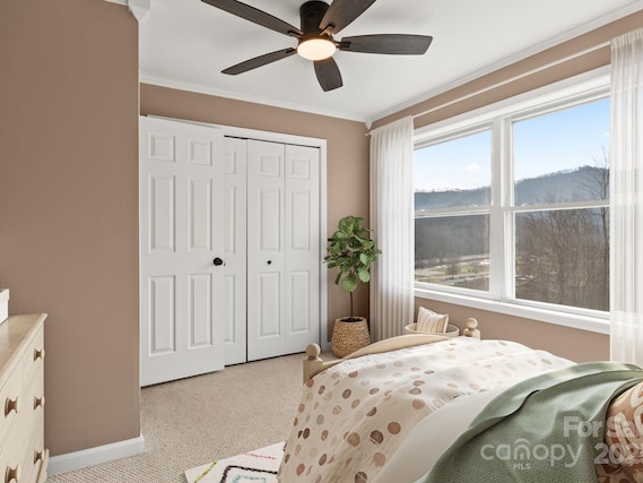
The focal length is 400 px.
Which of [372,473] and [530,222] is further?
[530,222]

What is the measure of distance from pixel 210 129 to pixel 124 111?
142cm

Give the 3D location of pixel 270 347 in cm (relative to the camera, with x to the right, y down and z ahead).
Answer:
(-53, 111, 413)

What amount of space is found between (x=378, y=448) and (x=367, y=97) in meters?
3.50

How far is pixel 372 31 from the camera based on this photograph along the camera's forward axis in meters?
2.74

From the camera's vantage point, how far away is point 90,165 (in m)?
2.21

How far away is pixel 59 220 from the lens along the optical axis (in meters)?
2.14

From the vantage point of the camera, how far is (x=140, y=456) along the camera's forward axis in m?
2.30

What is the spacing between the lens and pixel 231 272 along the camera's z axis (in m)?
3.89

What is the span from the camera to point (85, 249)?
221 centimetres

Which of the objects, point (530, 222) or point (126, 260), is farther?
point (530, 222)

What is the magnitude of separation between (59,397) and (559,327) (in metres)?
3.23

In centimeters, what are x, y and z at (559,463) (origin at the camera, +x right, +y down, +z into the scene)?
(52, 49, 88)

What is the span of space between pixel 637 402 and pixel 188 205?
3.37m

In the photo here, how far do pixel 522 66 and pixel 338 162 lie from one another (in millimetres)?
2050

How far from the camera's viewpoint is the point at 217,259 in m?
3.73

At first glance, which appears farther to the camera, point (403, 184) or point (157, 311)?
point (403, 184)

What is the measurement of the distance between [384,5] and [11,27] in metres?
2.05

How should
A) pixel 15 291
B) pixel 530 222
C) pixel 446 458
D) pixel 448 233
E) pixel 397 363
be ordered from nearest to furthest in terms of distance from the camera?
pixel 446 458, pixel 397 363, pixel 15 291, pixel 530 222, pixel 448 233

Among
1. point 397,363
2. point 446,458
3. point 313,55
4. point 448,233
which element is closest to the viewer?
point 446,458

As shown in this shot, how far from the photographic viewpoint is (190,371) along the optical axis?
3558mm

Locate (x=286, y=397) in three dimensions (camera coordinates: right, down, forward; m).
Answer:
(-0.28, 1.23, 3.14)

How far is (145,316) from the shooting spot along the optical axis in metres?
3.37
